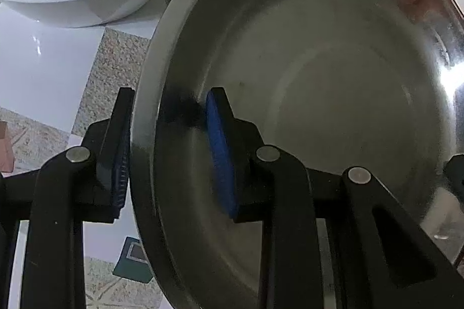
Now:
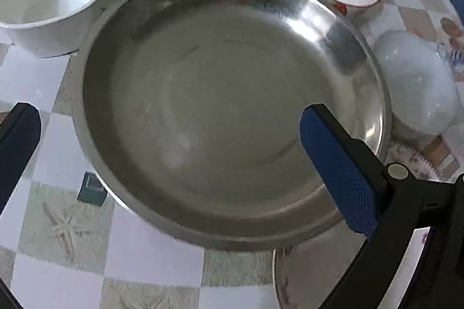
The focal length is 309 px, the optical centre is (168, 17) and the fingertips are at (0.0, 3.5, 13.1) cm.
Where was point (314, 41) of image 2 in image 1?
[443, 75]
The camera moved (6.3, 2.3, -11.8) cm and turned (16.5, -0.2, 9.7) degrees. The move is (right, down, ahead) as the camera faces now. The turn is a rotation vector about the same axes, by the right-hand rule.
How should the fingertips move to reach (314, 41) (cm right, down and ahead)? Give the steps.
In image 1: (443, 75)
Lens distortion: too large to triangulate
Depth: about 25.4 cm
Right of the camera: about 13.1 cm
Down from the camera: about 2.1 cm
From the fingertips = (right, down, depth) - fingertips = (13.1, 2.1, 25.4) - (0.0, 3.5, 13.1) = (13.1, -1.4, 12.3) cm
Between the fingers? no
